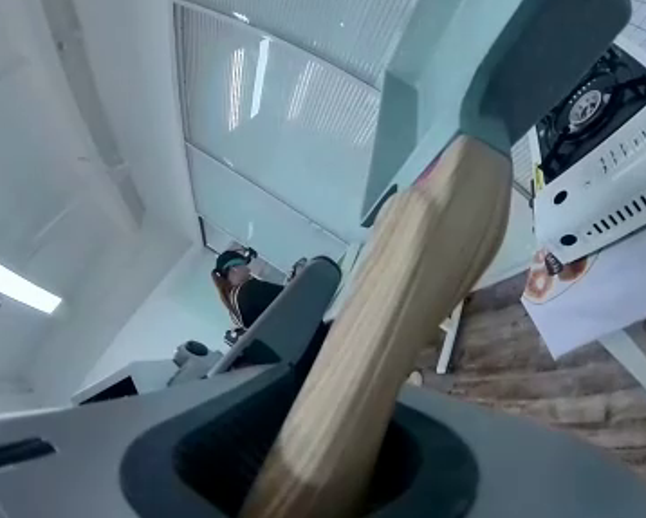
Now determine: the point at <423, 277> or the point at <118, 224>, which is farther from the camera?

point at <118, 224>

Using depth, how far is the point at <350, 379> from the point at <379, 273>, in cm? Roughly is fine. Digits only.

3

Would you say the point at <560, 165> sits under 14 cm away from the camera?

no

